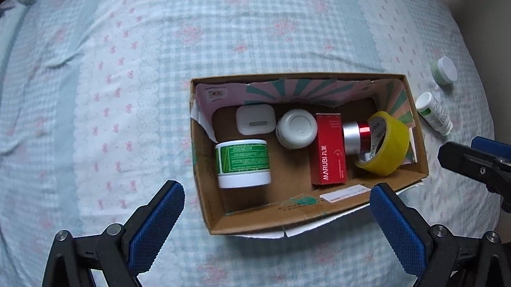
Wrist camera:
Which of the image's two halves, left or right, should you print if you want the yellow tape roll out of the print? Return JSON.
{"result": "left"}
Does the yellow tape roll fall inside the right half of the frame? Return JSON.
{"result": "yes"}
